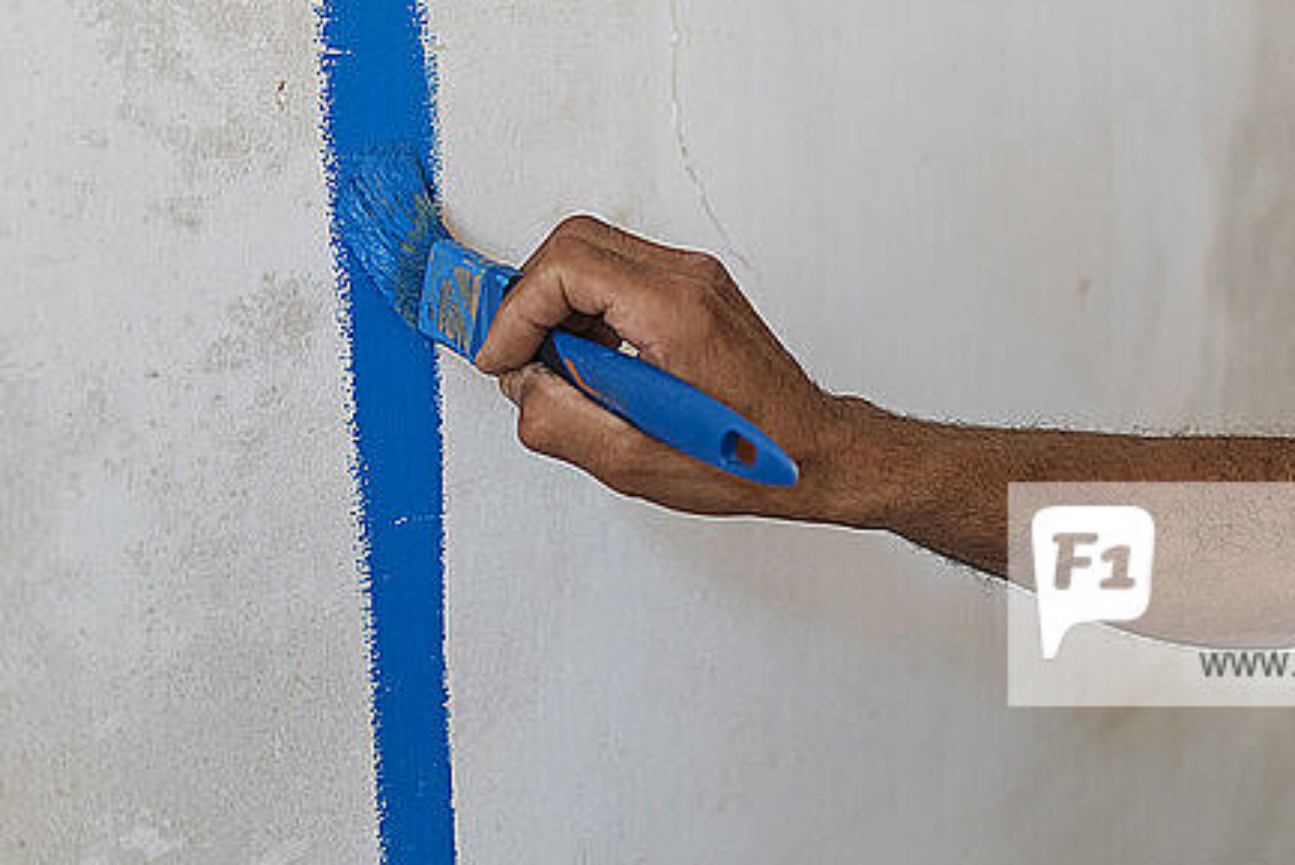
At full length, the paintbrush measures close to 21.0 cm.
